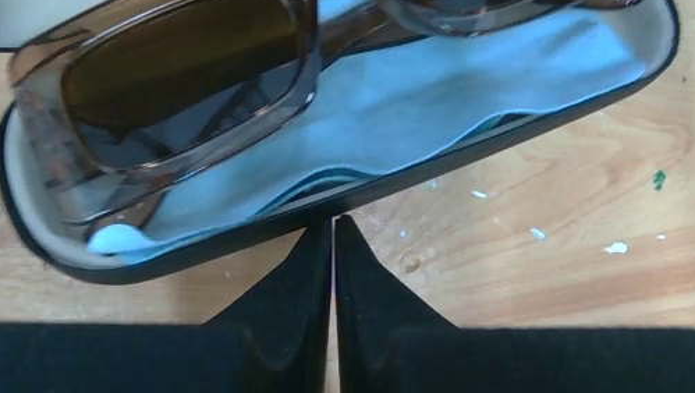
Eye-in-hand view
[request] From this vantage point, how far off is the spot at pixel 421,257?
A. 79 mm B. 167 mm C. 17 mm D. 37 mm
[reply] B
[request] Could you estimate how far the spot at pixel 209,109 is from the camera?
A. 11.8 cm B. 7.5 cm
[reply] A
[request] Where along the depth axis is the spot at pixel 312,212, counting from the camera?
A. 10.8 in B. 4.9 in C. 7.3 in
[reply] B
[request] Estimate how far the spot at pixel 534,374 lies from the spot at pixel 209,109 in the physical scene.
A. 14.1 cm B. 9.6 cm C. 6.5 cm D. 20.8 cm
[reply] B
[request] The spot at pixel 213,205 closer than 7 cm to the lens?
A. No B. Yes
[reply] A
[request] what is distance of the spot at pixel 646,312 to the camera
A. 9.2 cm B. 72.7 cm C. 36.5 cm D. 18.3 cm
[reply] D
